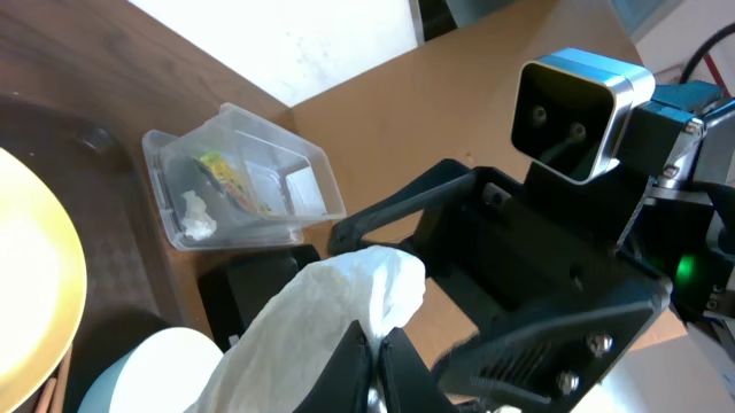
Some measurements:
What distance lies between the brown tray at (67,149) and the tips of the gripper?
34.2 centimeters

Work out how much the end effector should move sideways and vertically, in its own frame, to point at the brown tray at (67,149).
left by 25.5 centimeters and down by 2.1 centimeters

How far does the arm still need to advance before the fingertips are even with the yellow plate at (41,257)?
14.2 centimeters

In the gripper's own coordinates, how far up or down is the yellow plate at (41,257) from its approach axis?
down by 7.2 centimeters

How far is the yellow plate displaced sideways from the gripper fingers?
left by 22.7 centimeters

